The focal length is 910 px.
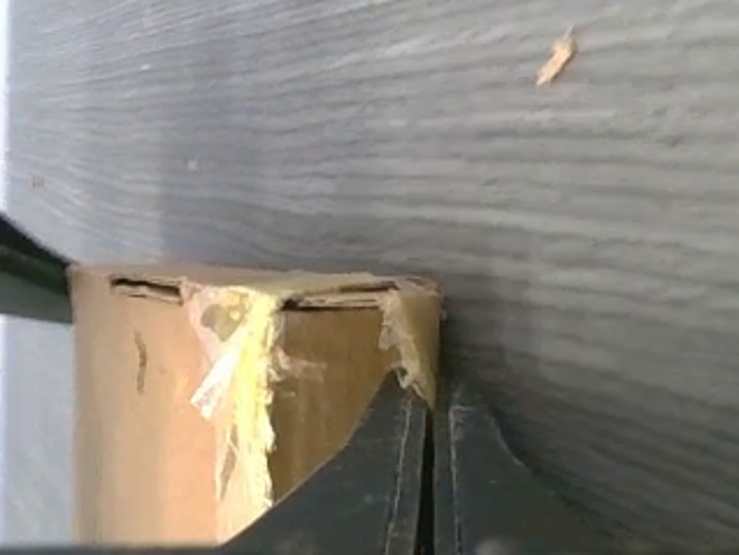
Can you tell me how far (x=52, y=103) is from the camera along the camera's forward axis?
41.3 cm

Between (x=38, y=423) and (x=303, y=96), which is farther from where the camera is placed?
(x=38, y=423)

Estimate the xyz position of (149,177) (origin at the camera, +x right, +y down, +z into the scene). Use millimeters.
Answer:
(-69, -31, 294)

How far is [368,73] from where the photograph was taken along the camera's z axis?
179mm

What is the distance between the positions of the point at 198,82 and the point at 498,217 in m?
0.14

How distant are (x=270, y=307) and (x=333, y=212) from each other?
56 mm

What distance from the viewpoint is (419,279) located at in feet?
0.53

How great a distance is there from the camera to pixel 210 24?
0.824 feet

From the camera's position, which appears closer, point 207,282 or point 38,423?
point 207,282

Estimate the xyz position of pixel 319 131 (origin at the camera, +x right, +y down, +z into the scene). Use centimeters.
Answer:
(-1.0, -3.1, 19.6)

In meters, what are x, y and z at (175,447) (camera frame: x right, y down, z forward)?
(-0.037, 0.033, 0.180)

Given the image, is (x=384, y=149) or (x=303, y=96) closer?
(x=384, y=149)

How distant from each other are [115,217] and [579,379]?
0.23 metres

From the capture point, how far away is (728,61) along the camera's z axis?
10.6 cm

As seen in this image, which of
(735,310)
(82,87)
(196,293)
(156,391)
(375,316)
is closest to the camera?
(735,310)

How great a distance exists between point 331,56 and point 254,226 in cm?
5.1

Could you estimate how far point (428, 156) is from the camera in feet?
0.53

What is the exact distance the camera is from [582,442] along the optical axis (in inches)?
5.02

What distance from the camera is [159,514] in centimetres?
19.0

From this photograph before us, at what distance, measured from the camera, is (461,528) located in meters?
0.08

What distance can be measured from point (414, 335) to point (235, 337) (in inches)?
1.18

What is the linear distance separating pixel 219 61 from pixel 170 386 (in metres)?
0.10

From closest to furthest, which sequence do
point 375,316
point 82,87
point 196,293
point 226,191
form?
1. point 375,316
2. point 196,293
3. point 226,191
4. point 82,87
